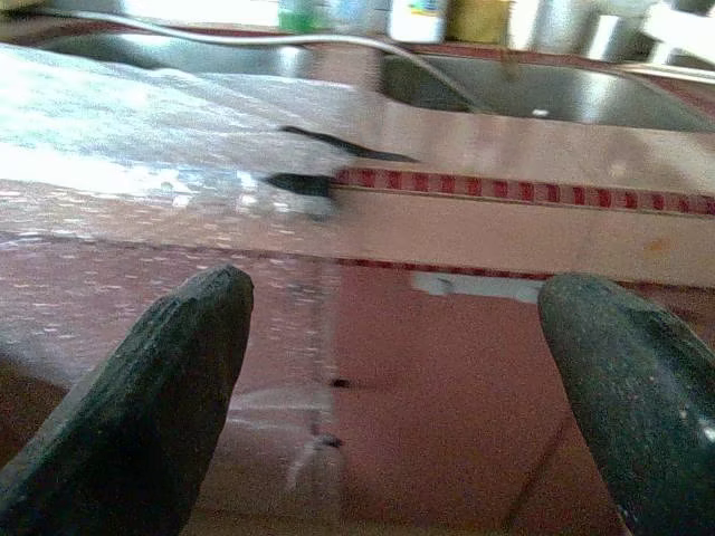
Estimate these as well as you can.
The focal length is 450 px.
- nearer the camera? the spot at x=305, y=338 or the spot at x=87, y=117
Reply in plain English.
- Between the spot at x=305, y=338 and the spot at x=87, y=117, the lens is nearest to the spot at x=87, y=117.
- Distance of the spot at x=209, y=228 from the lens, in millimeters? A rough figure will do. Reply in plain English.
- The estimated depth of the spot at x=209, y=228 from the camera is 316 mm.
- How far would I have to move to get from the spot at x=422, y=274 to the spot at x=651, y=56 in a straight line, in millimeters? A rough figure will do. Reply in plain English.
- As the crow flies, the spot at x=422, y=274 to the spot at x=651, y=56 is 607 mm.
- Would you say the spot at x=651, y=56 or the spot at x=422, y=274 is farther from the camera? Reply in plain English.
- Looking at the spot at x=651, y=56 and the spot at x=422, y=274, the one further back is the spot at x=651, y=56.
